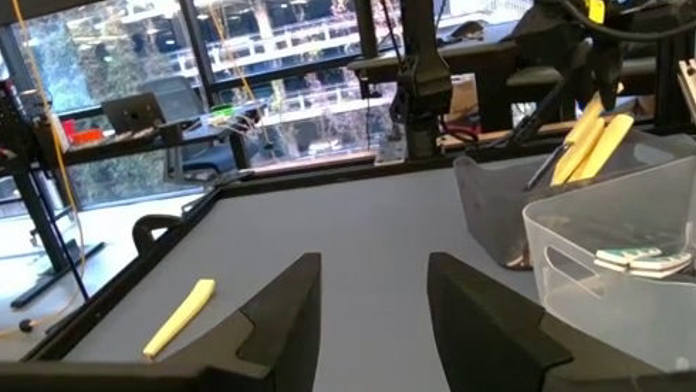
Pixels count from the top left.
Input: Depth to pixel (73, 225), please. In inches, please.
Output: 121.3in
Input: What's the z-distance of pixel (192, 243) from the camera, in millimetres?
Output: 646mm
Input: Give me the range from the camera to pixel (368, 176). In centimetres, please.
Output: 78.0cm
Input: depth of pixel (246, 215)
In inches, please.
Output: 28.3in
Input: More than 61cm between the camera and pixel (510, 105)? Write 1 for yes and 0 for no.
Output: 1
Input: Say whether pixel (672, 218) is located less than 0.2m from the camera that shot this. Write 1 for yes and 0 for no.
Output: 0
